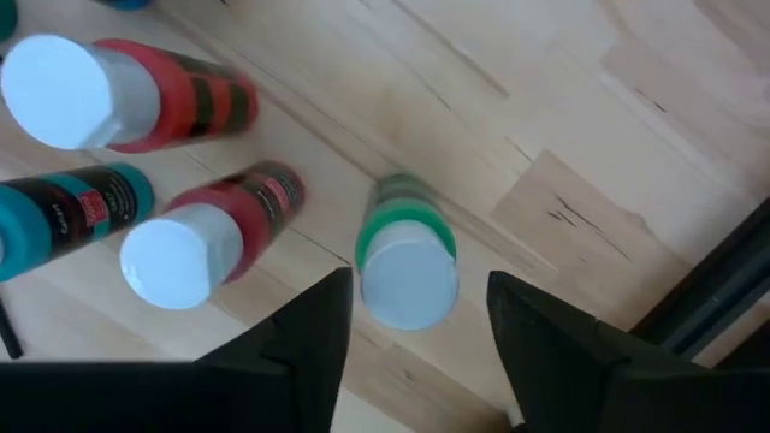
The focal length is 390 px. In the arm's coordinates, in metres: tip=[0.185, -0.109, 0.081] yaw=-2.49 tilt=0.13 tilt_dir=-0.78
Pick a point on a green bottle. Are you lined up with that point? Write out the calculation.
Green bottle: at (404, 245)
Where the gripper would land: (424, 284)
Gap right in the image ≈ -0.006 m
Gap up in the image ≈ 0.012 m
Image right, in the arm's axes = (cos(yaw), sin(yaw)) = (cos(-2.49), sin(-2.49)) = (-0.795, -0.606)
Image up, in the arm's axes = (-sin(yaw), cos(yaw)) = (0.606, -0.795)
Move = gap right * image right + gap up * image up = -0.006 * (-0.795, -0.606) + 0.012 * (0.606, -0.795) = (0.012, -0.006) m
Target = tip + move = (0.185, -0.109) + (0.012, -0.006) = (0.197, -0.115) m
Distance to move = sqrt(0.012^2 + (-0.006)^2) = 0.013 m
Lined up (within 0.02 m)? 0.013 < 0.02, so yes
